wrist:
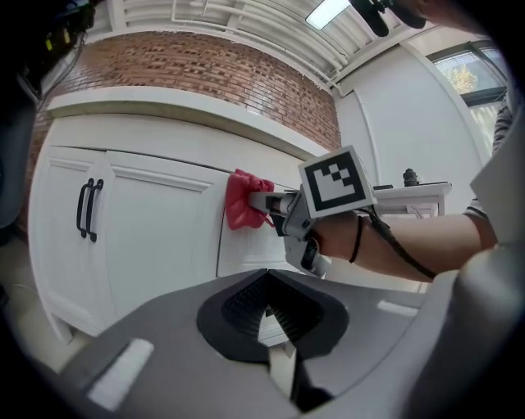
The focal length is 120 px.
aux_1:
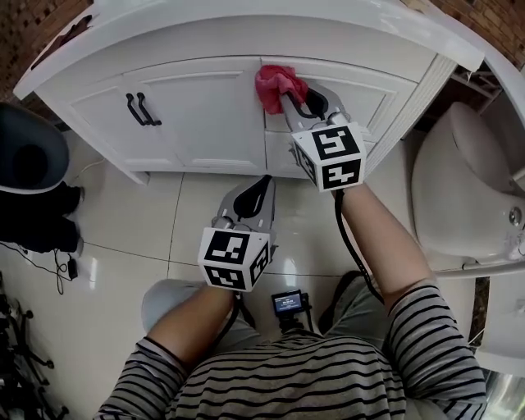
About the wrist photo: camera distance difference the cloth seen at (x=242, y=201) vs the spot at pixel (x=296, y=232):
0.07 metres
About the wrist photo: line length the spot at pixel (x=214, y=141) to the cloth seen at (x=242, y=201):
0.14 metres
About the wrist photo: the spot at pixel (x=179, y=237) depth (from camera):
0.20 metres
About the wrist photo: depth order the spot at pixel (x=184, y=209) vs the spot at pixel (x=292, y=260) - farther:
the spot at pixel (x=184, y=209)
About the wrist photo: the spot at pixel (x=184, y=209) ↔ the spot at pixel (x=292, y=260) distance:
0.21 metres
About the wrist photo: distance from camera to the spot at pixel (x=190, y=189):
0.21 metres
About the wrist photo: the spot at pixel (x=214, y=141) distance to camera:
0.23 metres
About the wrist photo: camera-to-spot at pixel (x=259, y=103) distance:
0.78 metres
